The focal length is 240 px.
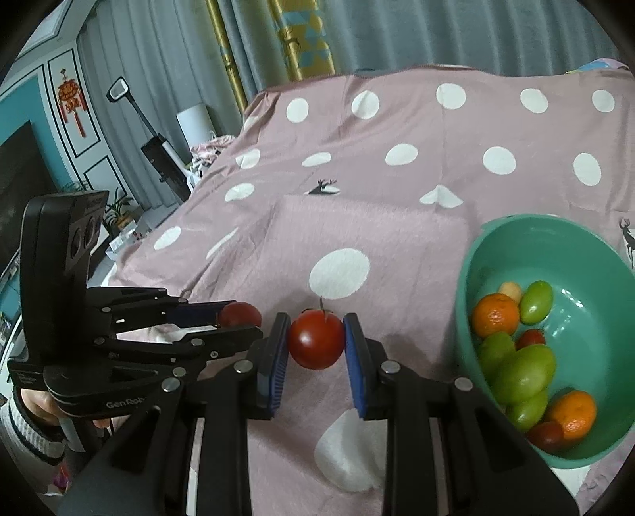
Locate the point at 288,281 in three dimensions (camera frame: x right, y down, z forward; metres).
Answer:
(-0.035, 0.025, 0.279)

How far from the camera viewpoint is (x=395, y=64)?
26.15 inches

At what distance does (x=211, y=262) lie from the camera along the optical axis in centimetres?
29.5

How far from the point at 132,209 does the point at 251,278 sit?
8.096 ft

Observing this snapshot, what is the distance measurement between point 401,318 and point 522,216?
0.14 m

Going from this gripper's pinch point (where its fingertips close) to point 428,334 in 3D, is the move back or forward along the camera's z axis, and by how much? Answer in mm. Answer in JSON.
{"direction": "forward", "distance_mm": 34}

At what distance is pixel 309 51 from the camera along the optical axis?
2.353ft

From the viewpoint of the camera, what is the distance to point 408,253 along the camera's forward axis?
249 millimetres

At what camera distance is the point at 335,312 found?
0.23 meters

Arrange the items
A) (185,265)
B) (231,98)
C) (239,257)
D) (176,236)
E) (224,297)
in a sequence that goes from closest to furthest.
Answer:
(224,297) → (239,257) → (185,265) → (176,236) → (231,98)

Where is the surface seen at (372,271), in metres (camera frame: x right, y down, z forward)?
(0.056, 0.012, 0.253)

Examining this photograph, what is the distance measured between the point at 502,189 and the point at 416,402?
394 mm

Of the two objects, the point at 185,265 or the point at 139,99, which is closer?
the point at 185,265

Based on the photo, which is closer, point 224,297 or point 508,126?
point 224,297

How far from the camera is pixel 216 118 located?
1.08m

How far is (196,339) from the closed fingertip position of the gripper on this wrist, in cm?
7.2

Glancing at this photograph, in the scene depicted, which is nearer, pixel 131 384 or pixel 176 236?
pixel 131 384

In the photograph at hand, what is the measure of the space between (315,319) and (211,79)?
4.554ft

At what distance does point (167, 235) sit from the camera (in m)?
0.45

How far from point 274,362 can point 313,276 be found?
0.639 feet

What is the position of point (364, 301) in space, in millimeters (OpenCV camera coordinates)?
(43, 40, 229)

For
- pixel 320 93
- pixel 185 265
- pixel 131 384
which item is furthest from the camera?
pixel 320 93

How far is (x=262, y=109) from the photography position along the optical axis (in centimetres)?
58.9

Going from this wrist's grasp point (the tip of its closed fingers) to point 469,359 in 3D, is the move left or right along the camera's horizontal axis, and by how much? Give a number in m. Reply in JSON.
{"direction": "right", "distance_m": 0.074}

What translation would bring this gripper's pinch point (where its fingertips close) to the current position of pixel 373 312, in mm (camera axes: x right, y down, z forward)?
(48, 11, 85)

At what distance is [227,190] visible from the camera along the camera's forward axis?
52.2 centimetres

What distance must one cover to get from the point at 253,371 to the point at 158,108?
1.80 metres
